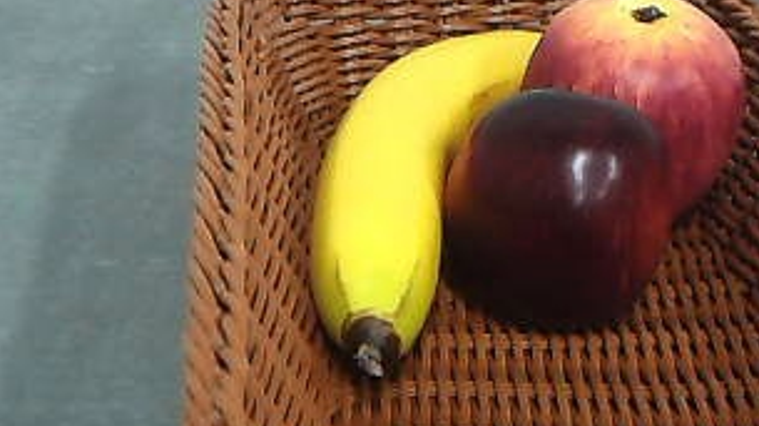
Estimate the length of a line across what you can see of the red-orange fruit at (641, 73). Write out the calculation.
Physical size ≈ 6.7 cm
Endpoints: (568, 5), (727, 153)
Size in the image = √((727 - 568)² + (153 - 5)²) = 217 px
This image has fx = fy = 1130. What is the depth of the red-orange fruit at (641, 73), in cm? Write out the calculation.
Distance from the camera = focal length × physical size / size in the image = 1130 × 6.7 / 217 = 34.9 cm
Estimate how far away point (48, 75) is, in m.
0.496
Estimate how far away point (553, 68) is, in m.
0.352
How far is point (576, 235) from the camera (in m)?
0.302
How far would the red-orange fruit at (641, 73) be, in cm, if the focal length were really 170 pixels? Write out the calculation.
Distance from the camera = focal length × physical size / size in the image = 170 × 6.7 / 217 = 5.2 cm
